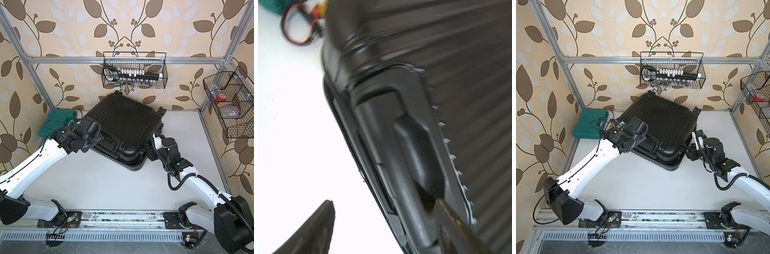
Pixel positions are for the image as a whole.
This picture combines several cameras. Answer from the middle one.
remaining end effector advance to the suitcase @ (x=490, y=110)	10 centimetres
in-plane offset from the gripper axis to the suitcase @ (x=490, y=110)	right: 13 centimetres, then up: 3 centimetres
